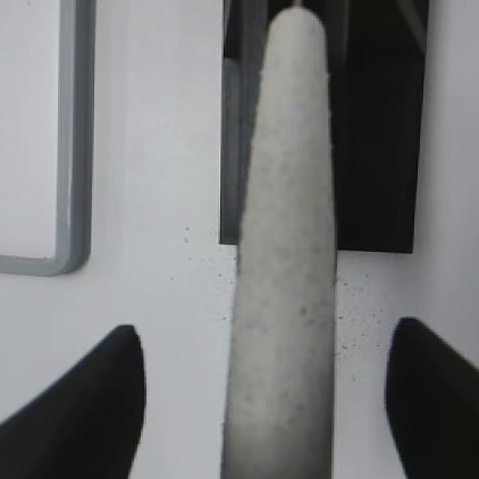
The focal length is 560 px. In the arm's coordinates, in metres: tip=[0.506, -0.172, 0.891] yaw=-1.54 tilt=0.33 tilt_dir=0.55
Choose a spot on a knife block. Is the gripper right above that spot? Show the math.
Knife block: at (379, 126)
Where the gripper would land: (266, 368)
Error right in the image ≈ 0.027 m
Error up in the image ≈ 0.059 m
Image right, in the arm's axes = (cos(yaw), sin(yaw)) = (cos(-1.54), sin(-1.54)) = (0.031, -1.000)
Image up, in the arm's axes = (-sin(yaw), cos(yaw)) = (1.000, 0.031)
Move = error right * image right + error up * image up = 0.027 * (0.031, -1.000) + 0.059 * (1.000, 0.031) = (0.060, -0.025) m
Goal = tip + move = (0.506, -0.172) + (0.060, -0.025) = (0.566, -0.197) m
Length of the move = sqrt(0.060^2 + (-0.025)^2) = 0.065 m
Lined up (within 0.02 m)? 0.065 >= 0.02, so no
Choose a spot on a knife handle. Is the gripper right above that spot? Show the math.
Knife handle: at (282, 295)
Where the gripper would land: (266, 368)
Error right in the image ≈ 0.007 m
Error up in the image ≈ 0.023 m
Image right, in the arm's axes = (cos(yaw), sin(yaw)) = (cos(-1.54), sin(-1.54)) = (0.031, -1.000)
Image up, in the arm's axes = (-sin(yaw), cos(yaw)) = (1.000, 0.031)
Move = error right * image right + error up * image up = 0.007 * (0.031, -1.000) + 0.023 * (1.000, 0.031) = (0.023, -0.006) m
Goal = tip + move = (0.506, -0.172) + (0.023, -0.006) = (0.529, -0.178) m
Length of the move = sqrt(0.023^2 + (-0.006)^2) = 0.024 m
Lined up (within 0.02 m)? 0.024 >= 0.02, so no
